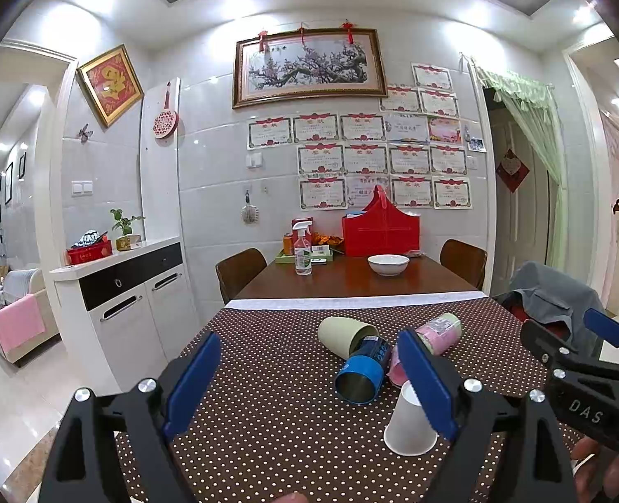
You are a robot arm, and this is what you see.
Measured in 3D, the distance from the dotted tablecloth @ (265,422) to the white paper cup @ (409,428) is 19.9 cm.
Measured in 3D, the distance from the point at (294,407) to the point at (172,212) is 162.3 cm.
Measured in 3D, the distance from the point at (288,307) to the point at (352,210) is 92.4 cm.
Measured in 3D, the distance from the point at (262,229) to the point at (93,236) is 101.2 cm.
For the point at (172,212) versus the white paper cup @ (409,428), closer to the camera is the white paper cup @ (409,428).
